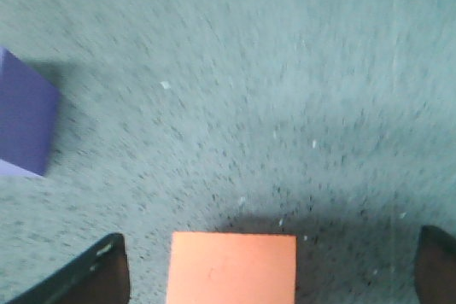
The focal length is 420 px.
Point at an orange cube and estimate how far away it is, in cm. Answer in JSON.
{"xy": [231, 294], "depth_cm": 19.0}
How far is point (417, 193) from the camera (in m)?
0.260
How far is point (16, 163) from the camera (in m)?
0.245
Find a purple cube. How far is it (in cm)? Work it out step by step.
Pixel: (24, 122)
Opposite edges: (30, 67), (30, 176)
Apparent size = 176 − 67 = 109 px
Actual size ≈ 6.6 cm
Distance from the camera = focal length × actual size ÷ apparent size = 420 × 6.6 ÷ 109 = 25.4 cm
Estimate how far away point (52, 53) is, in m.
0.297
